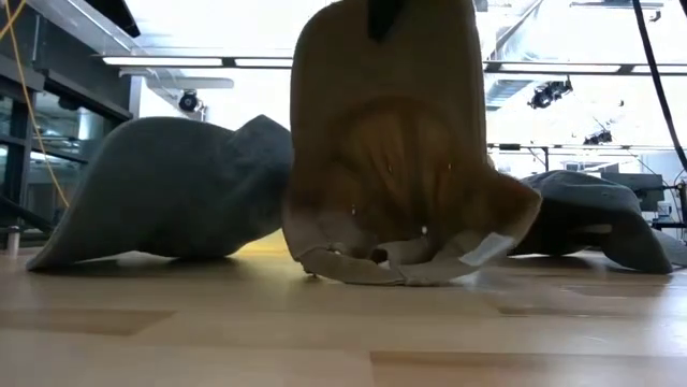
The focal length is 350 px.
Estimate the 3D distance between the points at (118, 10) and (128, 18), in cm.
1.1
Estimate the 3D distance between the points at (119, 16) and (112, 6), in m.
0.010
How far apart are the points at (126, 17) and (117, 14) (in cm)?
0.8
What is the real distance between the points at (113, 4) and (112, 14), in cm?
0.9
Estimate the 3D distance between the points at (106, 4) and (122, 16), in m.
0.016
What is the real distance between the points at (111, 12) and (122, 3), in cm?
1.5
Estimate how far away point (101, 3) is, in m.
0.356
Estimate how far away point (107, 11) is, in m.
0.362
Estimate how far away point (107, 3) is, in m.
0.359
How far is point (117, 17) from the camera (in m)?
0.368
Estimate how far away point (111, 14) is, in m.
0.364
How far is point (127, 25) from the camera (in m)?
0.375
